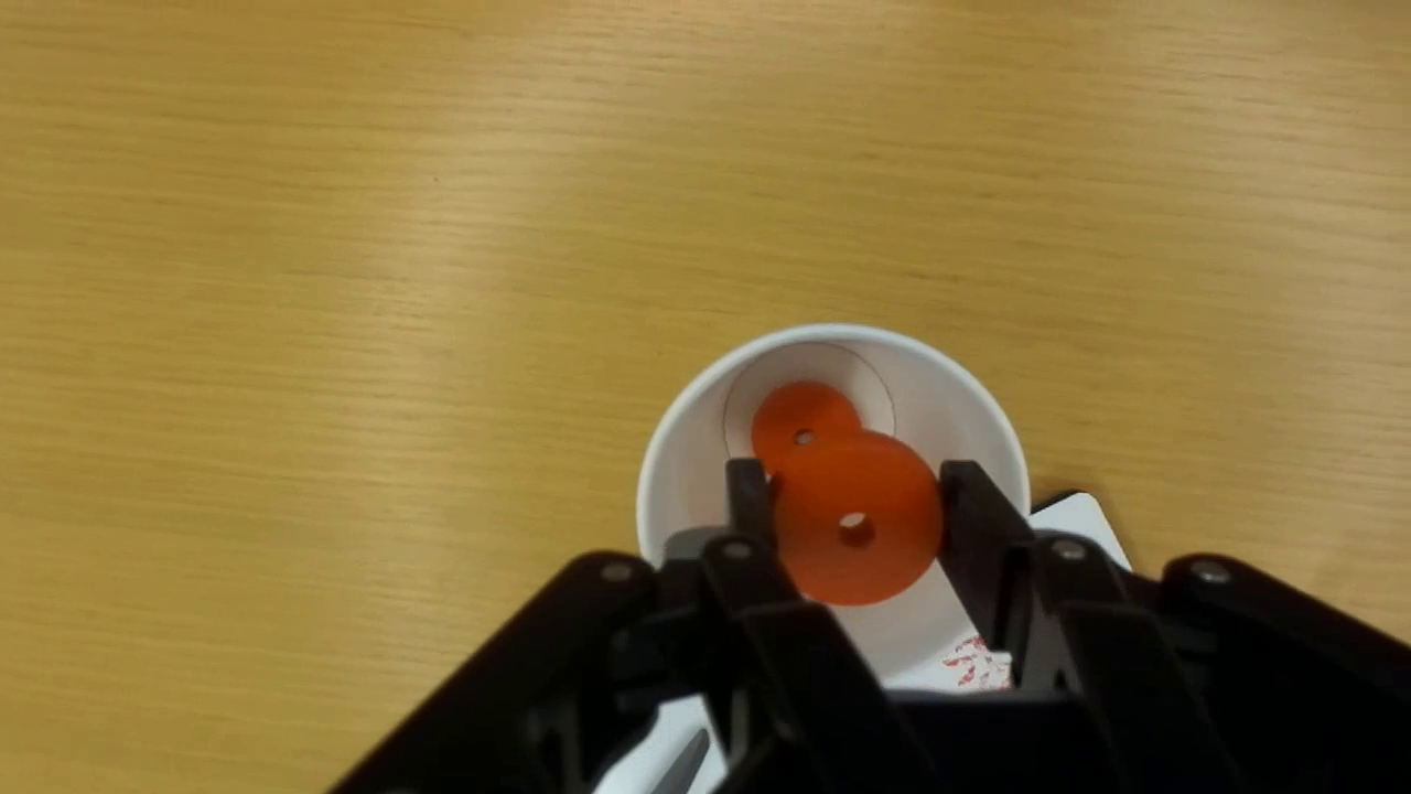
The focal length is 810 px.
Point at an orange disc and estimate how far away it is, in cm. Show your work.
Pixel: (854, 483)
Opposite edges: (842, 438), (875, 601)
Size in the image = √((875 − 842)² + (601 − 438)²) = 166 px
Physical size ≈ 3.4 cm
Depth = focal length × physical size ÷ size in the image = 810 × 3.4 ÷ 166 = 16.6 cm
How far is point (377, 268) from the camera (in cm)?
29.9
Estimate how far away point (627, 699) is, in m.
0.116
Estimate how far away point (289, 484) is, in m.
0.315
